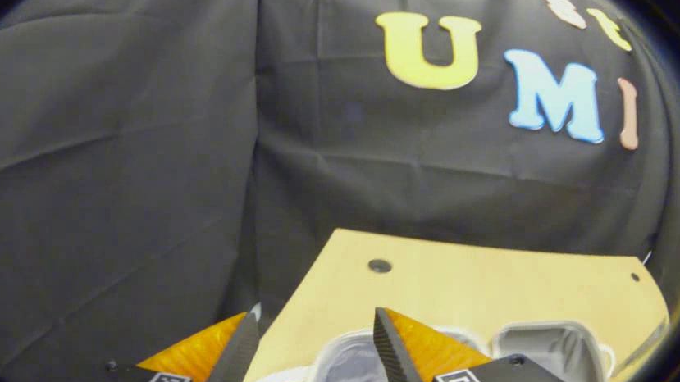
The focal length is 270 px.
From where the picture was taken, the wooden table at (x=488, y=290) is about 20.7 inches away.
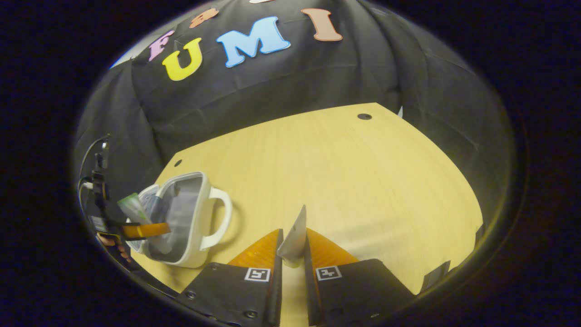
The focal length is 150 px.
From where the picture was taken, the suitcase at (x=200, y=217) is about 8.6 inches away.
